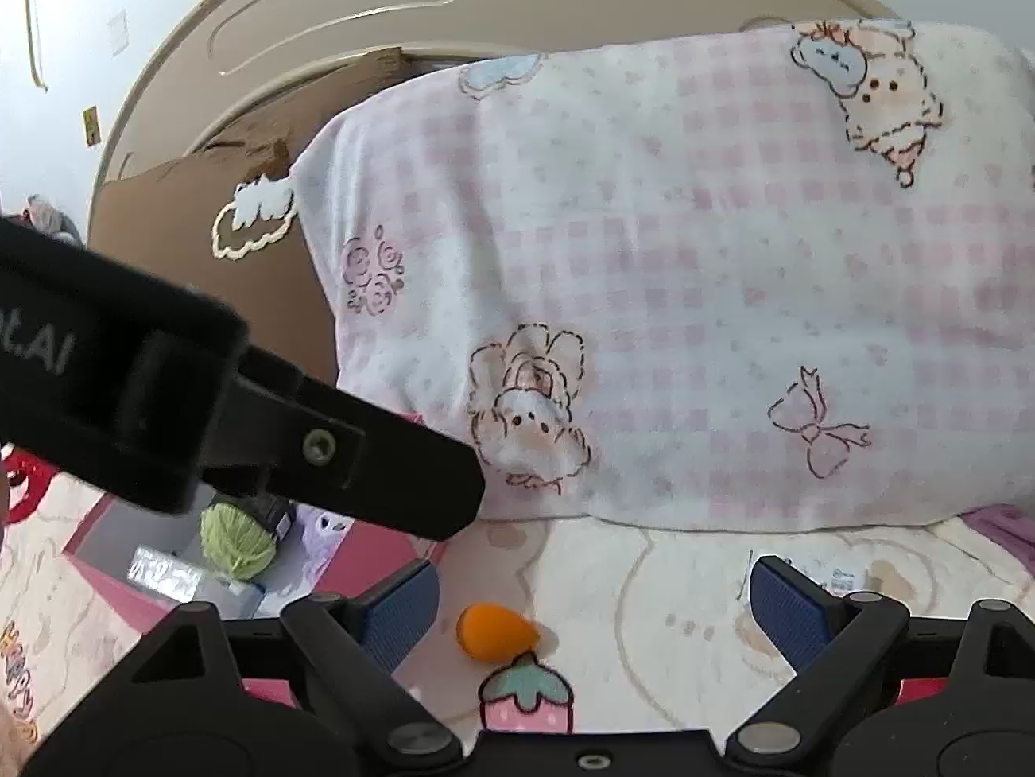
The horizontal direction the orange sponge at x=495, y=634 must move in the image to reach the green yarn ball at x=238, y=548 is left.
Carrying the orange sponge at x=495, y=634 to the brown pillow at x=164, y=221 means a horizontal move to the left in the frame.
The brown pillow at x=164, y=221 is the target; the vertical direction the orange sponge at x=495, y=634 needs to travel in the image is up.
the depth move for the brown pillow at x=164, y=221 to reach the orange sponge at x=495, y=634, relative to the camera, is closer
